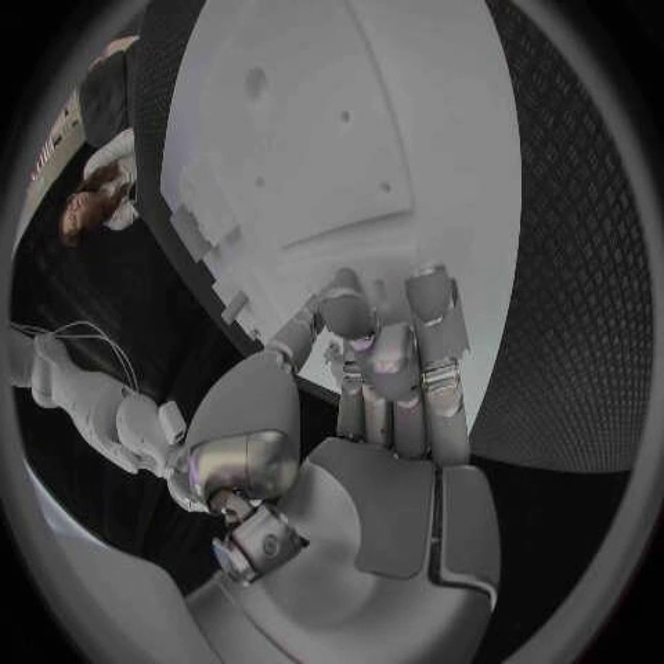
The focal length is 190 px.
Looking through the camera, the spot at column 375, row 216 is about 8 cm away.
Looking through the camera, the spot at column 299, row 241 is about 13 cm away.
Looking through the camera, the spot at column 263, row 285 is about 21 cm away.
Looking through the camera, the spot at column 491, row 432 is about 16 cm away.
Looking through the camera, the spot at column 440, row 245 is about 8 cm away.
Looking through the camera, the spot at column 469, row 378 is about 13 cm away.
